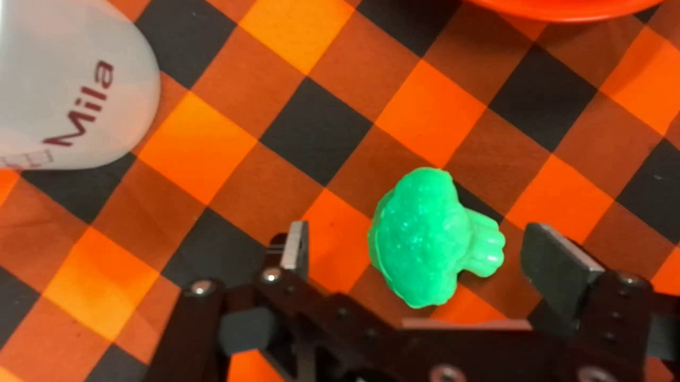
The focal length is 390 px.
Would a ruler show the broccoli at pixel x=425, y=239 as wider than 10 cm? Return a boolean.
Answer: false
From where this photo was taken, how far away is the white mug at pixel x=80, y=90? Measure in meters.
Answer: 0.135
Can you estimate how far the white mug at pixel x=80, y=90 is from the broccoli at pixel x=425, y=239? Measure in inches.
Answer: 5.4
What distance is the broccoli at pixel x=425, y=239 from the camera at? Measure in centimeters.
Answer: 15.7
